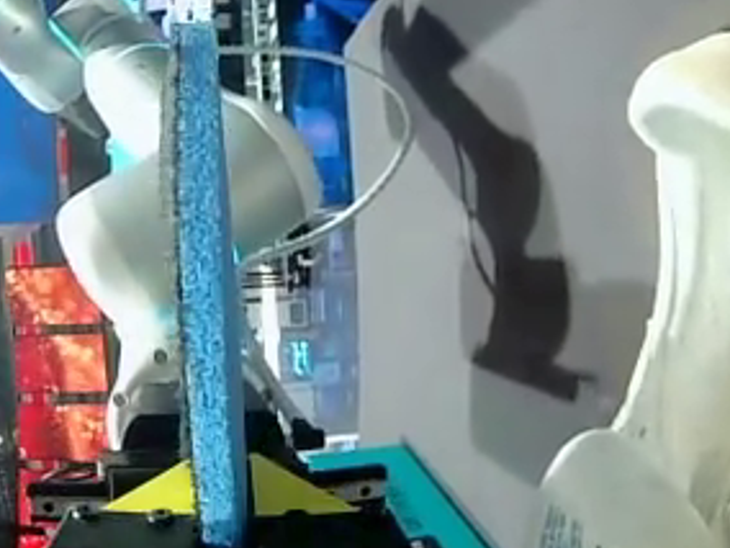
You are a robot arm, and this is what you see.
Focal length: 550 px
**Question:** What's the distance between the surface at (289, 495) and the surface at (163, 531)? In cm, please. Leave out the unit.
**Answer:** 2.5

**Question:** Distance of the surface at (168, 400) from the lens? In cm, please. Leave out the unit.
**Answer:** 25.7

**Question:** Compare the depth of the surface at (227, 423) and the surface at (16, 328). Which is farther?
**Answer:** surface at (16, 328)

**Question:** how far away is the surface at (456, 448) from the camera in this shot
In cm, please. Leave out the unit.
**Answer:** 56.1

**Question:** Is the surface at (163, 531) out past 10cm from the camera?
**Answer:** no

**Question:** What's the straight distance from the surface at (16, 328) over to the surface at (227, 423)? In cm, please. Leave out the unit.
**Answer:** 683.4

